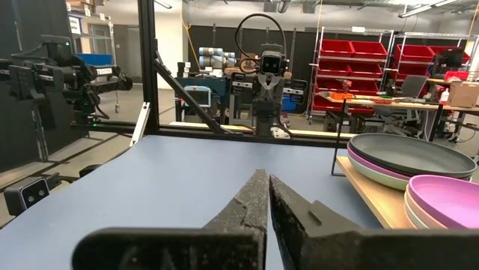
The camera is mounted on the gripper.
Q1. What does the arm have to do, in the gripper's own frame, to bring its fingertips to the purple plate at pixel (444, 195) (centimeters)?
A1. right: 25.5 cm, down: 12.6 cm, forward: 17.0 cm

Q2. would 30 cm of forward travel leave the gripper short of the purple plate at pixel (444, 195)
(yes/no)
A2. no

